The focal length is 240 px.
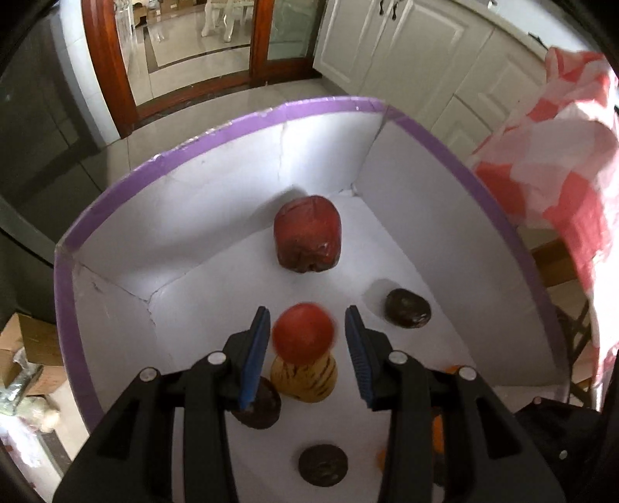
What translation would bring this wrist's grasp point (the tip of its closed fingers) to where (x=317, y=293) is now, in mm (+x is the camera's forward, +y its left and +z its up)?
(69, -8, 2)

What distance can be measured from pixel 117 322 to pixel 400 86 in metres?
1.038

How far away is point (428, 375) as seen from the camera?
7.2 cm

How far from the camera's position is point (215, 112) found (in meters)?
0.903

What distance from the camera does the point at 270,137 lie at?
0.452 ft

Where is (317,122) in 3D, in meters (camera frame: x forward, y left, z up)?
(0.145, -0.006, 0.091)

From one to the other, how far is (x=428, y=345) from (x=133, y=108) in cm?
142.3

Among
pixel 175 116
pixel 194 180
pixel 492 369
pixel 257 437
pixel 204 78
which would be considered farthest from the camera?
pixel 204 78

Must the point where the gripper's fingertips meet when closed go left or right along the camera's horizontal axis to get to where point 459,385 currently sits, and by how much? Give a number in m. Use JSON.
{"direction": "right", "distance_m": 0.051}

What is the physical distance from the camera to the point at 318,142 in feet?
0.535

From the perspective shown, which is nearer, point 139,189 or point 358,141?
point 139,189

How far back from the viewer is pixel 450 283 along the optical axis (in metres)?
0.193

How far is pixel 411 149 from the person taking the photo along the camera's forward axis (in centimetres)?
15.9

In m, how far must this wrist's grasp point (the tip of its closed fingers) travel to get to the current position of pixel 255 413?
0.083

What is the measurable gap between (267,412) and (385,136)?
8.91 inches

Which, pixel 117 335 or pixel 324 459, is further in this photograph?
pixel 324 459

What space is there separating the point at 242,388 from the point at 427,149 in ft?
0.595

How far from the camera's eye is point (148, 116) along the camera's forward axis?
0.857 m

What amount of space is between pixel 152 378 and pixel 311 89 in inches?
53.97

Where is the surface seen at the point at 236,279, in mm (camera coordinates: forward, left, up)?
(194, 61, -21)

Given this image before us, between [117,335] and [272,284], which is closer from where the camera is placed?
[117,335]

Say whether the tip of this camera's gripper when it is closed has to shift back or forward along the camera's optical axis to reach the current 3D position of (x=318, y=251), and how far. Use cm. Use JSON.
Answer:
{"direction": "forward", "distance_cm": 3.5}

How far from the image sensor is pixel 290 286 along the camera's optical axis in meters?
0.199

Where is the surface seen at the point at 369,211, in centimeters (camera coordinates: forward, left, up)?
(23.8, -6.3, 4.5)

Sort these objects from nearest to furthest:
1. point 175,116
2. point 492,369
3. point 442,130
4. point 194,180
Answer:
point 194,180, point 492,369, point 442,130, point 175,116

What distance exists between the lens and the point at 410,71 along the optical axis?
628mm

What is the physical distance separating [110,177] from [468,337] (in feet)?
3.880
